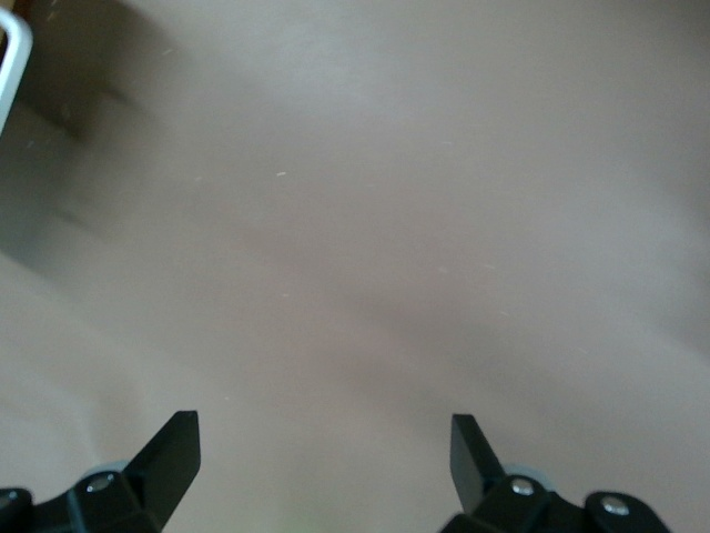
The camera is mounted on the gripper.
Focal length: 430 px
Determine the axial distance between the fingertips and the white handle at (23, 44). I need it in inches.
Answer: About 9.5 inches
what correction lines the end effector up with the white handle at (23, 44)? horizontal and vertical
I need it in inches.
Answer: 11.0 inches left, 9.0 inches up
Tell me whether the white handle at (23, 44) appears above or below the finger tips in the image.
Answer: Above
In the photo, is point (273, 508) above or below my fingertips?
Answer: Below
